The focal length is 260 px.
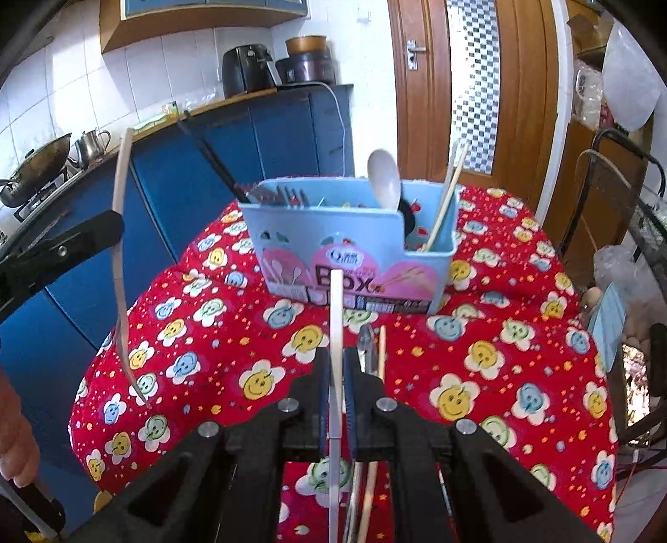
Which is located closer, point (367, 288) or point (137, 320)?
point (367, 288)

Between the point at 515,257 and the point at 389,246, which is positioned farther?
the point at 515,257

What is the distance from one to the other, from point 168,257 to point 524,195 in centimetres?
165.6

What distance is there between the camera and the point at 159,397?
7.35 inches

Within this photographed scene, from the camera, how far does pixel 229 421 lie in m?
0.173

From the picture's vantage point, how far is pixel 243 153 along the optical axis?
0.830 m

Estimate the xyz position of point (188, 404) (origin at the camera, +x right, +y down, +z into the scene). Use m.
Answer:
(-0.130, 0.116, 0.183)

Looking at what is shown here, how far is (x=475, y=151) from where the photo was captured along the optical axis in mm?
1140

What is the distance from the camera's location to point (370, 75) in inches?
44.97

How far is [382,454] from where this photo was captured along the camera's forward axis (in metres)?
0.063

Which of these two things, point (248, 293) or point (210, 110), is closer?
point (248, 293)

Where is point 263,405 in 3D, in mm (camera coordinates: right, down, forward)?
(-57, 106, 184)

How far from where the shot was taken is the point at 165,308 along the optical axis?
0.907 feet

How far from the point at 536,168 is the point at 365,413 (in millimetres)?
1511

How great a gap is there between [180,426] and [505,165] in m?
1.561

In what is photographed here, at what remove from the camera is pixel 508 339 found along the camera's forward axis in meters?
0.196

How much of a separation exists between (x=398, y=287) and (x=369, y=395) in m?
0.150

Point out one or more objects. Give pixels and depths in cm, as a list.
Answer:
- long white utensil (336,308): 13.4 cm
- cloth (503,355): 18.8 cm
- box (350,245): 20.6 cm
- wooden chopstick (382,346): 20.9 cm
- white spoon (385,181): 21.7 cm
- fork (120,194): 10.3 cm
